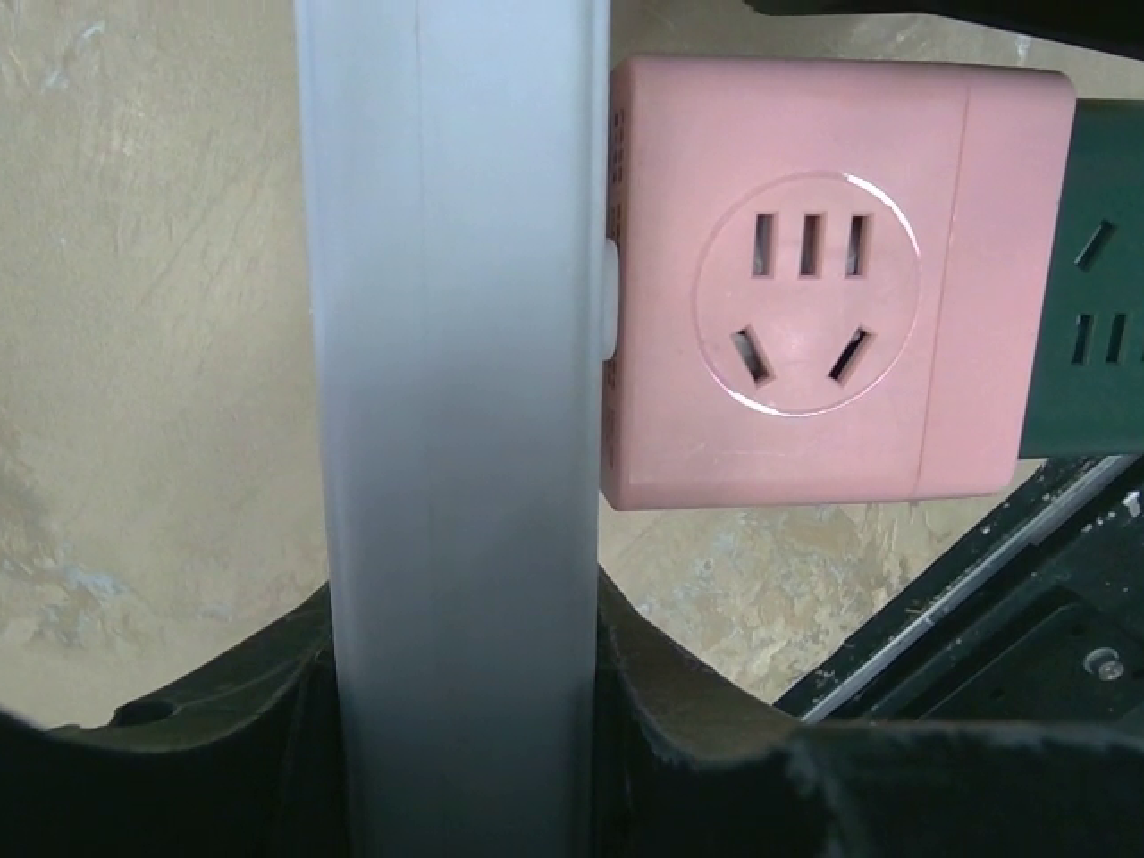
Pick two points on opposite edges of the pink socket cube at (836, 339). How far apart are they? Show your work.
True size ~ 5.6 cm
Edge pixels: (832, 501), (843, 61)
Size in the image = sqrt((843 - 832)**2 + (501 - 61)**2) = 440 px
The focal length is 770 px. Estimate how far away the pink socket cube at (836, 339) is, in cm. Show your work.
Distance = focal length * true size / size in the image = 770 * 5.6 / 440 = 9.8 cm
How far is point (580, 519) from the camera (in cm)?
8.3
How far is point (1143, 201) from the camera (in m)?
0.108
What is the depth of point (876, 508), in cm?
27.6
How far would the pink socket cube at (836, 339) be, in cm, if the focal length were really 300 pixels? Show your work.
Distance = focal length * true size / size in the image = 300 * 5.6 / 440 = 3.8 cm
